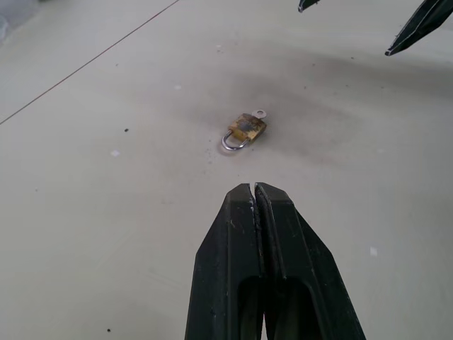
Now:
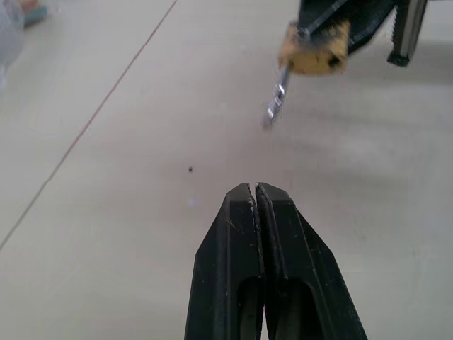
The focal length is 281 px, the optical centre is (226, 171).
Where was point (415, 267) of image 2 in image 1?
hidden
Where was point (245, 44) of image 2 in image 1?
[220, 46]
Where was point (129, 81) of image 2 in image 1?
[109, 55]
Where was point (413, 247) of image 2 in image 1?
hidden
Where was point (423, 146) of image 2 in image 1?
[335, 155]
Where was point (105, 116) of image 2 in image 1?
[78, 77]
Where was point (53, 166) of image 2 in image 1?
[19, 105]
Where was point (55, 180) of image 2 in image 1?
[16, 115]
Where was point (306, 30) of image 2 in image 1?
moved
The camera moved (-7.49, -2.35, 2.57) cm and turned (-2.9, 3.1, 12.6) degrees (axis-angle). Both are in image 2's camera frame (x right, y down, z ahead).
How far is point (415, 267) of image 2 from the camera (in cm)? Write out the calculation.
Match in image 1: hidden, so can't triangulate
Estimated depth ~ 15.1 cm
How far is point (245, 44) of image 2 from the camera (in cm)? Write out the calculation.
Match in image 1: (220, 46)
Lens distortion: small
With the camera's turn undone = (220, 46) rotated by (2.9, -3.1, -12.6) degrees = (175, 34)
Shift in x = 175 - 245 = -70 px
Pixels from centre = 175 - 226 = -51 px
Depth = (focal length * move right - pixels from centre * move ahead) / shift = (281 * (-7.49) - (-51) * 2.57) / (-70) = (-2104.69 - (-131.07)) / (-70) = -1973.62 / (-70) = 28.2 cm
